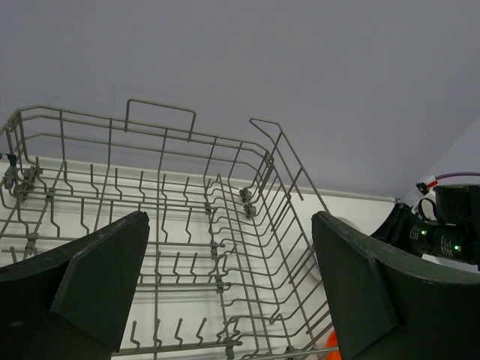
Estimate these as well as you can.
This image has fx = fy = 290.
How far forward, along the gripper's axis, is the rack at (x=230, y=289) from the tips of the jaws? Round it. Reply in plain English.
The rack: 4 in.
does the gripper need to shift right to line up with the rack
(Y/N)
N
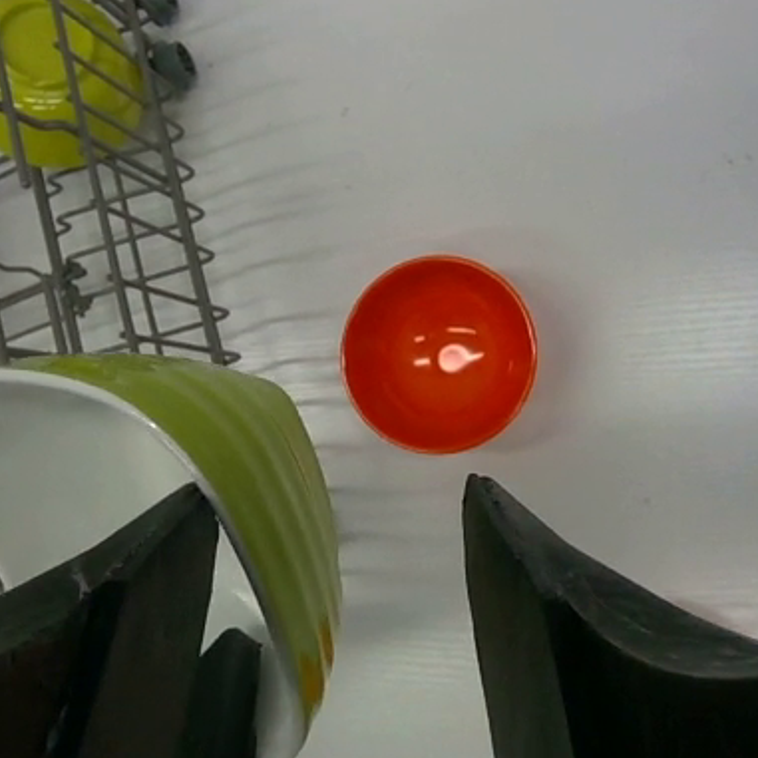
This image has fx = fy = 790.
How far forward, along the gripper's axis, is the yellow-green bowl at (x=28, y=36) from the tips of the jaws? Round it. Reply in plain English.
The yellow-green bowl at (x=28, y=36): 15 in.
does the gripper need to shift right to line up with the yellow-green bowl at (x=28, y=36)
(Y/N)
N
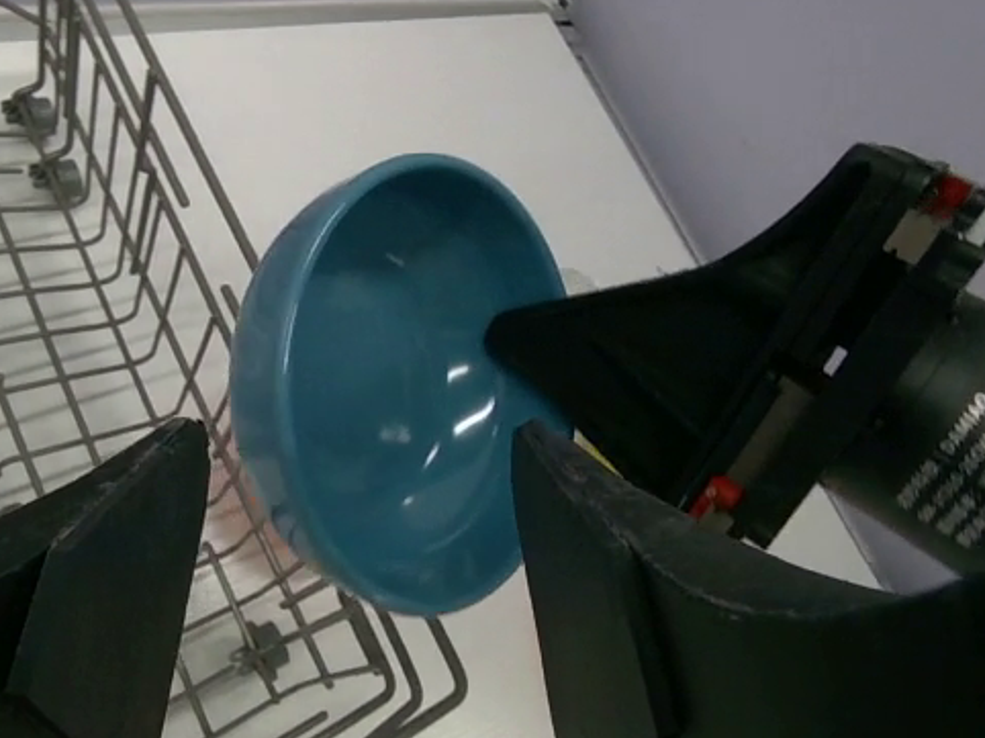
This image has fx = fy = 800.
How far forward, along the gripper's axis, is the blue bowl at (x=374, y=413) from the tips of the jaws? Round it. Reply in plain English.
The blue bowl: 2 in.
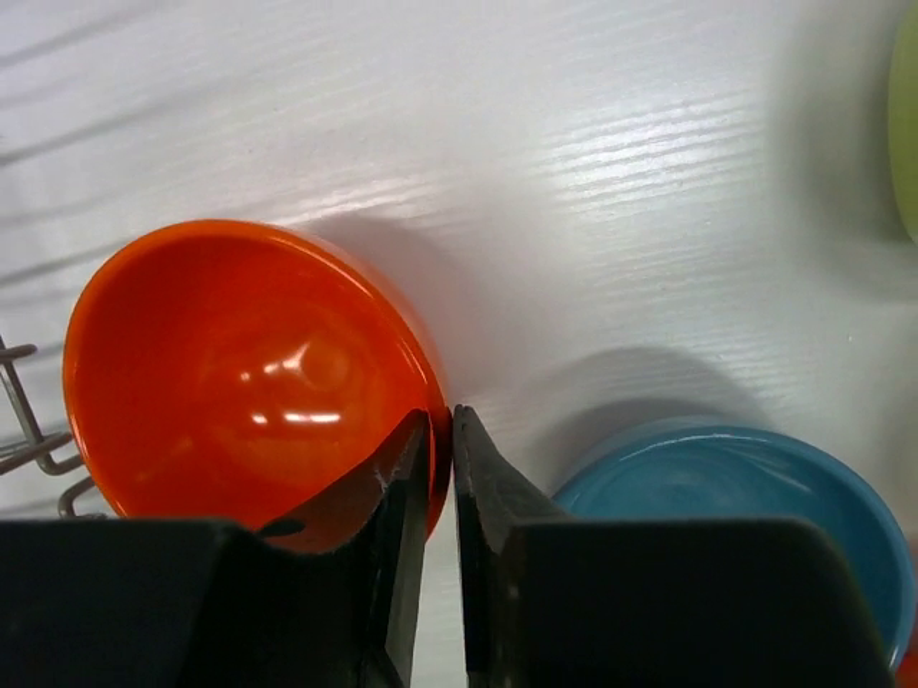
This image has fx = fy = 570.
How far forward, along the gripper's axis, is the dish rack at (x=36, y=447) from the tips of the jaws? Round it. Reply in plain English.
The dish rack at (x=36, y=447): 1 in.
